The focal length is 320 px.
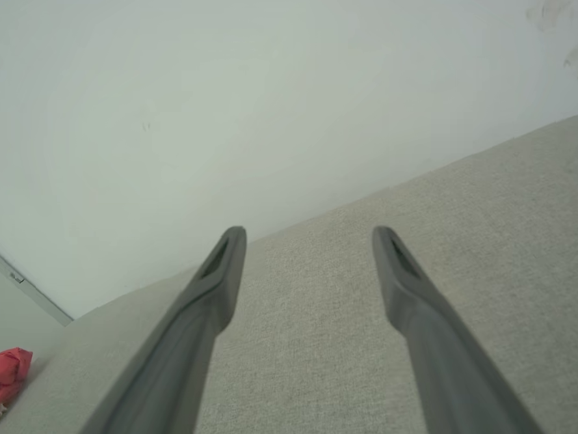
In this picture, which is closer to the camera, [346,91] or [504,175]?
[504,175]

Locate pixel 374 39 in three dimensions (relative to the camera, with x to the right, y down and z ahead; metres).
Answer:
(0.141, -0.294, 0.513)

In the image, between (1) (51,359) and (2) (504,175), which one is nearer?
(2) (504,175)

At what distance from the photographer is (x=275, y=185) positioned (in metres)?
0.67

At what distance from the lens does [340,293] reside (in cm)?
30.5

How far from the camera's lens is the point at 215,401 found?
27.3 cm

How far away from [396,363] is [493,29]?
0.54 metres

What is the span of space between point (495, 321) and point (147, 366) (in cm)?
23.0

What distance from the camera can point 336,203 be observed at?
0.67 m

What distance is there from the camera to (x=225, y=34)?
21.37 inches

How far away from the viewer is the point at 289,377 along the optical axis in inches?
10.04

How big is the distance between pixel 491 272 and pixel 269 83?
0.48 m

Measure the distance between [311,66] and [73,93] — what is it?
476 mm

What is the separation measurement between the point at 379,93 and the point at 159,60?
0.40 m

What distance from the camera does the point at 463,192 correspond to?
348 mm

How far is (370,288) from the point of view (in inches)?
11.46

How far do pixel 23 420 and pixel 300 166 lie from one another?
576mm

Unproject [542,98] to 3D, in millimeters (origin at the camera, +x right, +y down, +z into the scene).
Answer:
(440, -206, 514)

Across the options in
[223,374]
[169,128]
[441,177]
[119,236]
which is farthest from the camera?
[119,236]

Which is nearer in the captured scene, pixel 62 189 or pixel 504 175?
pixel 504 175

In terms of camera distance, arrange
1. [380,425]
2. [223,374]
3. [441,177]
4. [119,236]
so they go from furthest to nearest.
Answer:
1. [119,236]
2. [441,177]
3. [223,374]
4. [380,425]

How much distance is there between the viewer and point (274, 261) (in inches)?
16.75

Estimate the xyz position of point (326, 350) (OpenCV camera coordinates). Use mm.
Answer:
(31, 110, 258)
